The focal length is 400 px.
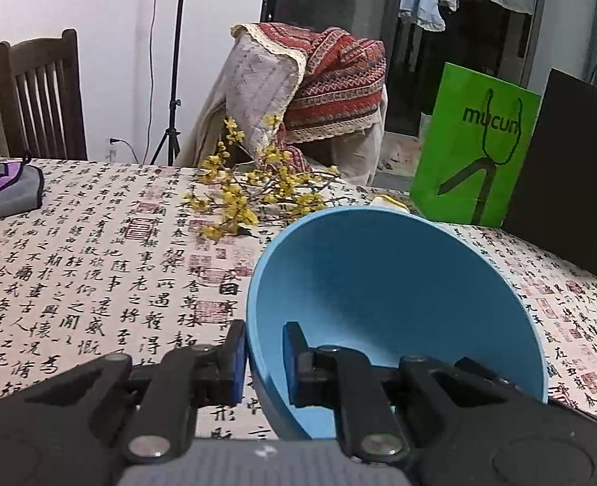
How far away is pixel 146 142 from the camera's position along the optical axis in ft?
5.974

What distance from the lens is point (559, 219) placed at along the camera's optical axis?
64.0cm

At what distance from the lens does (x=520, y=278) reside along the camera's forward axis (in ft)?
1.854

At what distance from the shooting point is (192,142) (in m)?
1.305

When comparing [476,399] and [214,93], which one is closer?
[476,399]

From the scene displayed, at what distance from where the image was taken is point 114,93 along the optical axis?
1.505 metres

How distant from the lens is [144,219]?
0.529 meters

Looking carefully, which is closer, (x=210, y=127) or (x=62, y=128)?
(x=62, y=128)

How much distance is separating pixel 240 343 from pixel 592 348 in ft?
1.816

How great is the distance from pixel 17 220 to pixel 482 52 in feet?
12.951

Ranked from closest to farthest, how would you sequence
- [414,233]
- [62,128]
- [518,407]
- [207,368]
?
[518,407], [207,368], [414,233], [62,128]

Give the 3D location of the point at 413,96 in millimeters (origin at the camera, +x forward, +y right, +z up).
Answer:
(3409, 1084, 1341)

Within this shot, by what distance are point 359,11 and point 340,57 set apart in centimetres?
102.0

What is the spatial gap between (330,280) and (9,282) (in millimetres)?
375

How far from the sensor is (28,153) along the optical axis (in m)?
0.771

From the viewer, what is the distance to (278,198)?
1.898ft

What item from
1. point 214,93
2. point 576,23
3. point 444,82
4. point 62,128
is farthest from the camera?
point 576,23

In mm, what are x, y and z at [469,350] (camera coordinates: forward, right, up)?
(203, 97, -60)

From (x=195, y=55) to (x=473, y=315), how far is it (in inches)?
68.52

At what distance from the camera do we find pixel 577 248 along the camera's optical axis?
2.076 feet

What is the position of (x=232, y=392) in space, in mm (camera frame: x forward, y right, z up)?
(100, -17, -40)

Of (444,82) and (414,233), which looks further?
(444,82)

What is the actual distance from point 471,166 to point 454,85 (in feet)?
0.465
